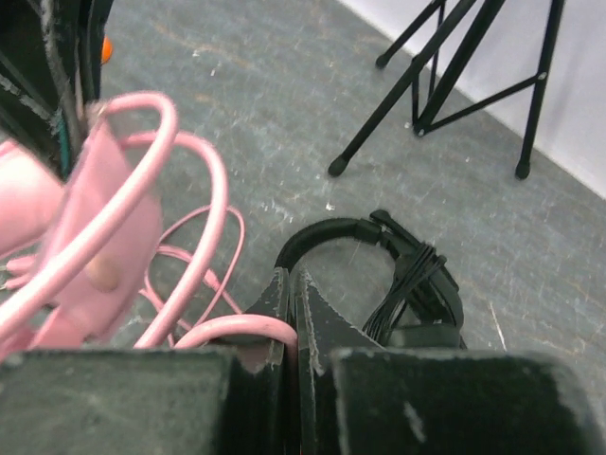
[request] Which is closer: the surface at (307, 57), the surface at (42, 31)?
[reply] The surface at (42, 31).
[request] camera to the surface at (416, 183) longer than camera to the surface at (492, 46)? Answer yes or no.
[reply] No.
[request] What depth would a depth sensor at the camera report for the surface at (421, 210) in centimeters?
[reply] Roughly 51.2 cm.
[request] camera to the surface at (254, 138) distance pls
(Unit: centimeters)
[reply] Roughly 52.4 cm.
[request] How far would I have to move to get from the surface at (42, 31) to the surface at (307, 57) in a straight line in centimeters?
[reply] Roughly 52.3 cm.
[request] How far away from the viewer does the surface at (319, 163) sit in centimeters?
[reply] Roughly 52.1 cm.
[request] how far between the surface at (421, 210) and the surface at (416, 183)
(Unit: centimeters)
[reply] Roughly 4.4 cm.
